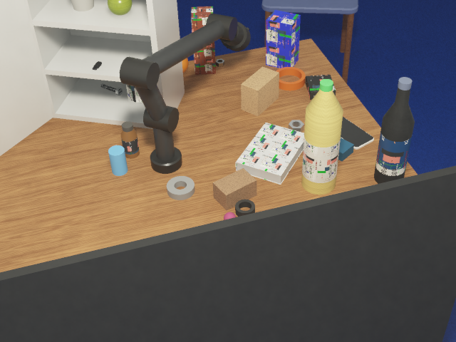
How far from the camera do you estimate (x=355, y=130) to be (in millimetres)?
1891

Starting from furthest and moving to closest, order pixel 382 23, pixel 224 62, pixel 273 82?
1. pixel 382 23
2. pixel 224 62
3. pixel 273 82

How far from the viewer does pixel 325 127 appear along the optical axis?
1567mm

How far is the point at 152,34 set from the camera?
1.73 meters

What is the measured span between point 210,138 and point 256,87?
0.649ft

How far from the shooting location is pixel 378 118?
10.403ft

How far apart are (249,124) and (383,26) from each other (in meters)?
2.16

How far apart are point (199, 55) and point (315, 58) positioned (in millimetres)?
387

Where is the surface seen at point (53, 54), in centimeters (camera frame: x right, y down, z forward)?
(-49.9, -33.4, 192.4)

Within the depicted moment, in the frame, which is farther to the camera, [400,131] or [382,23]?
[382,23]

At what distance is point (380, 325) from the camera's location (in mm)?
1700

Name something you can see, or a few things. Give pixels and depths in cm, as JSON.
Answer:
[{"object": "box", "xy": [259, 91], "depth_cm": 191.6}]

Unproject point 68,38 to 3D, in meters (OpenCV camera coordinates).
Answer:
(-0.477, -0.394, 2.003)

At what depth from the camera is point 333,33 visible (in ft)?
12.40

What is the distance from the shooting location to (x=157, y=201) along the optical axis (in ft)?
5.60

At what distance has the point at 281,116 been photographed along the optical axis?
196.3 centimetres

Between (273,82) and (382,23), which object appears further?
(382,23)

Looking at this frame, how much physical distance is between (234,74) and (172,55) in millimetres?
546
